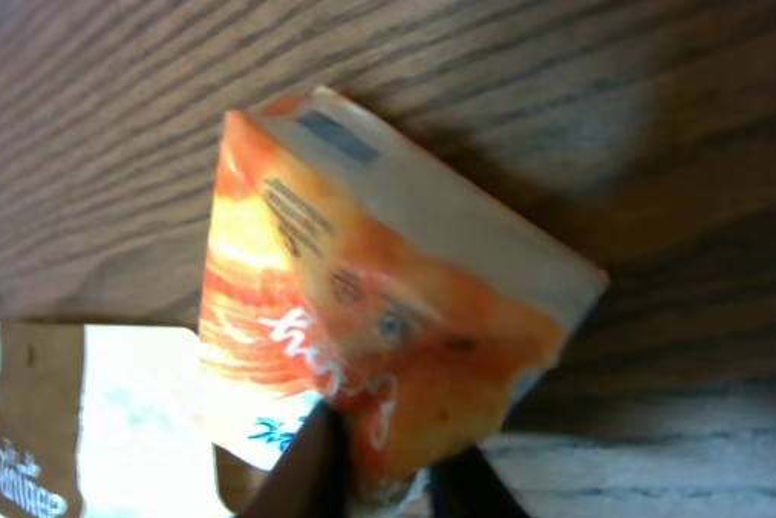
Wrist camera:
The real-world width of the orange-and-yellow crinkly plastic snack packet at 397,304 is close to 5.4 cm.
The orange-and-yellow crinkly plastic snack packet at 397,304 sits 6.9 cm from the camera.
